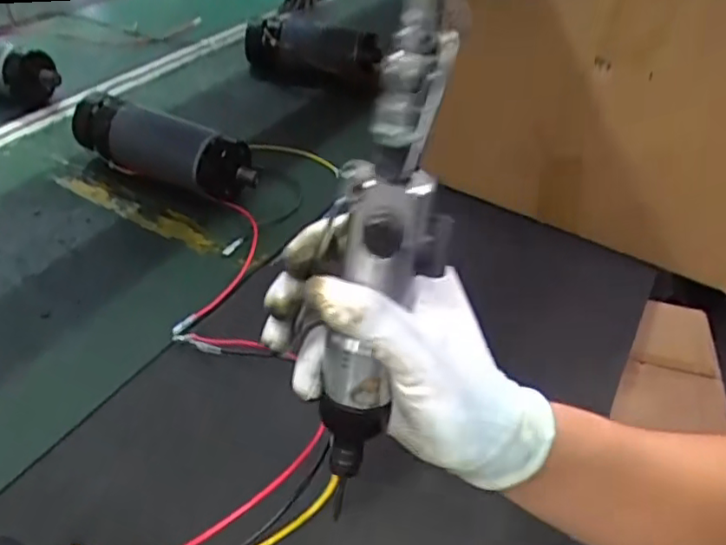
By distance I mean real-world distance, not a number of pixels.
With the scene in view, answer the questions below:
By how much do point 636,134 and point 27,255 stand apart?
600 mm

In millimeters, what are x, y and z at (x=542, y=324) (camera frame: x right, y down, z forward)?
(206, 59, 702)

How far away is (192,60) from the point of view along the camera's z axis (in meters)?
1.12

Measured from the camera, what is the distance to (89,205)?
71.1cm

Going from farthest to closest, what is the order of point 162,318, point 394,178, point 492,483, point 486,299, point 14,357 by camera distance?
point 486,299 → point 162,318 → point 14,357 → point 492,483 → point 394,178

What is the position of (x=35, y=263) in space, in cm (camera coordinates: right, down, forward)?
(-33.1, -0.9, 62.0)

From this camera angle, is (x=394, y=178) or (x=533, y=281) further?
(x=533, y=281)

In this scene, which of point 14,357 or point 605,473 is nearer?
point 605,473

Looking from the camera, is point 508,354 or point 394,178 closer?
point 394,178

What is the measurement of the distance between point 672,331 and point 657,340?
0.132ft

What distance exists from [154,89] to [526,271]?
63.2 centimetres

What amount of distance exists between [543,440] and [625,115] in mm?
322

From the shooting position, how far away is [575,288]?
0.69 m

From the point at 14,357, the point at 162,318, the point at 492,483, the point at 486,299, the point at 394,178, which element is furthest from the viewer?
the point at 486,299

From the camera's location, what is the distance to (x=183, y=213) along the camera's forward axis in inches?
27.92

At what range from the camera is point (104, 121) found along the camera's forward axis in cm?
73.8

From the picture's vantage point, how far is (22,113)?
0.90m

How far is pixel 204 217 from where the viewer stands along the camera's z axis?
699 millimetres

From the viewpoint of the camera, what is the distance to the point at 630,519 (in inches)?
13.32

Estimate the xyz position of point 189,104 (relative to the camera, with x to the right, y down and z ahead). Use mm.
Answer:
(-289, -280, 1022)

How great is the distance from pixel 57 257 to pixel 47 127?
0.32 meters

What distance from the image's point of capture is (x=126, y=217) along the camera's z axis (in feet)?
2.32

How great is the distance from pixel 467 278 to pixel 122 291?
1.149 ft
